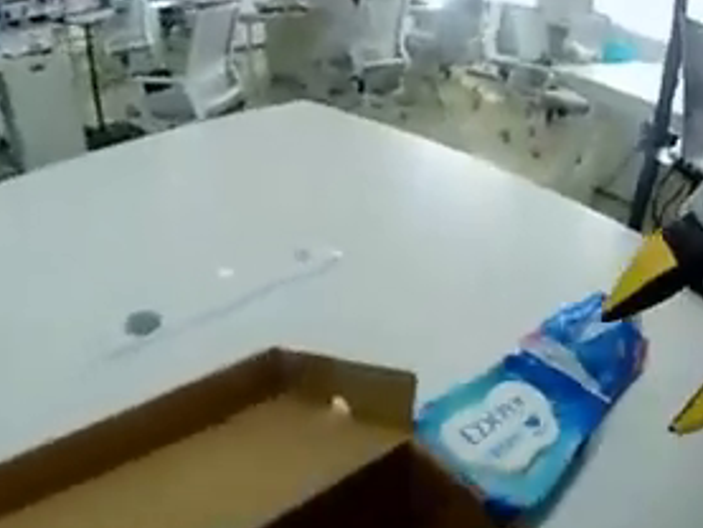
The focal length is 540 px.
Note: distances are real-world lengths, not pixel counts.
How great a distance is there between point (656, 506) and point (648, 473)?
0.115ft

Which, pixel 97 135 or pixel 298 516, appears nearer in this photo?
pixel 298 516

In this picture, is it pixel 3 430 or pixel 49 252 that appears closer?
pixel 3 430

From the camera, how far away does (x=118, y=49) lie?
434.1cm

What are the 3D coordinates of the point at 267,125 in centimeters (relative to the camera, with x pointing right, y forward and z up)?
(-17.0, 111.1, 29.7)

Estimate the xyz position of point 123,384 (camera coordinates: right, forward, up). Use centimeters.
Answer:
(-20.6, 44.6, -10.9)

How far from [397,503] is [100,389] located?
0.29m

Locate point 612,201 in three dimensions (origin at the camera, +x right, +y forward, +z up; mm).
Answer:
(1493, 2768, 372)

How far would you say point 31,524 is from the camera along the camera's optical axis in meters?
0.28

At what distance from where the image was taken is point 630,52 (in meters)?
3.82

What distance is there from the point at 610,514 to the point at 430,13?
4.46 metres

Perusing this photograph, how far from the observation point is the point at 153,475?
1.086 ft

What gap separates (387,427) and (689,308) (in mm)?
527

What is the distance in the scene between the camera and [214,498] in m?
0.29

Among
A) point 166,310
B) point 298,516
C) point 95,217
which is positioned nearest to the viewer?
point 298,516

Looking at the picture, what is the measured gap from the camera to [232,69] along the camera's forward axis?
2632mm

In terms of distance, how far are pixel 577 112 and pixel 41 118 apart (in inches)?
130.47

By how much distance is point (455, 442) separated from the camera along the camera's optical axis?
378mm

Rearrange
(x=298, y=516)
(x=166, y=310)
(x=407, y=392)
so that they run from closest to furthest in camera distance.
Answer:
(x=298, y=516), (x=407, y=392), (x=166, y=310)

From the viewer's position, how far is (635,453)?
16.41 inches

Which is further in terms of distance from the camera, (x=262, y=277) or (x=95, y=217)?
(x=95, y=217)

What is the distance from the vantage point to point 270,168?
0.90 meters

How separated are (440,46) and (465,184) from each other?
3.81 metres
